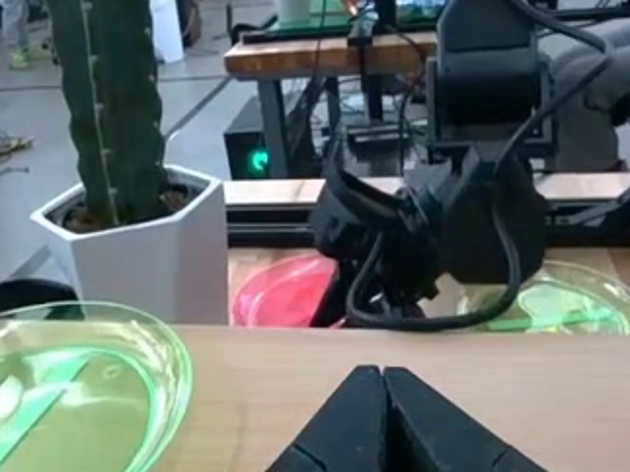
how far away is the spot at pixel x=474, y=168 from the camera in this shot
About 36.6 cm from the camera.
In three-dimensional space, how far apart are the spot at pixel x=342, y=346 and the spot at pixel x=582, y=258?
Just about 41.1 cm.
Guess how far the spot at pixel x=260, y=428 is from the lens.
About 26.1 cm from the camera.
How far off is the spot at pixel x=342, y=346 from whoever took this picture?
It's roughly 30.2 cm from the lens.
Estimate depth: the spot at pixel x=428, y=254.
It's roughly 42.8 cm from the lens.
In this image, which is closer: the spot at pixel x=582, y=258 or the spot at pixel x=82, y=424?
The closer one is the spot at pixel x=82, y=424.
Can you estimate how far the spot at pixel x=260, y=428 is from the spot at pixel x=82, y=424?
Best guess: 8.0 cm.
